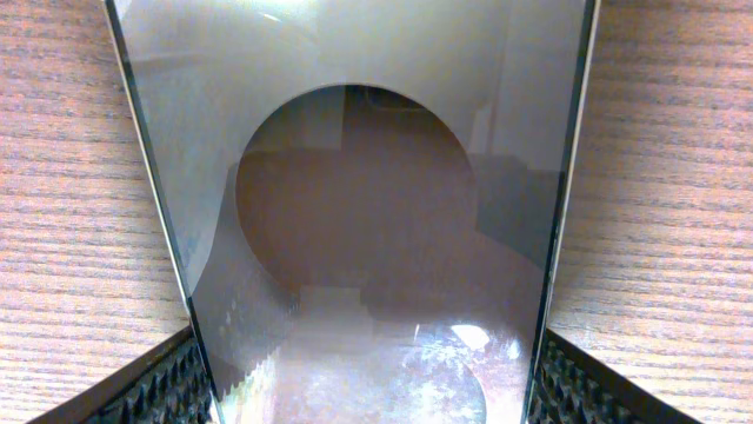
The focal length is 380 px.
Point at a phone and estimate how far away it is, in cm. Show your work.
Location: (357, 125)
Edges: (159, 212), (564, 212)
Size in pixels = 564 − 159 = 405 px
Actual size ≈ 8.0 cm
Distance from the camera = focal length × actual size / size in pixels = 380 × 8.0 / 405 = 7.5 cm
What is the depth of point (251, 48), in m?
0.06
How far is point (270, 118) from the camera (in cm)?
6.8
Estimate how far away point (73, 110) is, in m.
0.08
